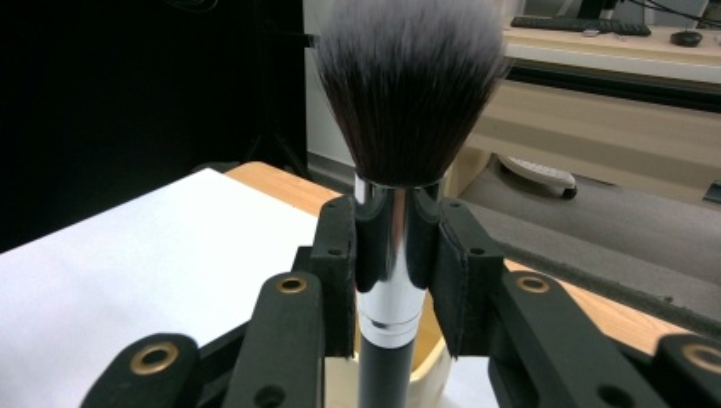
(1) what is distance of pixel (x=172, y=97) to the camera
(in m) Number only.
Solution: 1.358
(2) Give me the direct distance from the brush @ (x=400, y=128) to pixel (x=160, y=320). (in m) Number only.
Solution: 0.374
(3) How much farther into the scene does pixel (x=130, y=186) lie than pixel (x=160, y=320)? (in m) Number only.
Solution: 0.990
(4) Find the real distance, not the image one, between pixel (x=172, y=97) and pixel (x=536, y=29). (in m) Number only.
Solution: 1.348
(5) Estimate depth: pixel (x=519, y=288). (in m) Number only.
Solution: 0.071
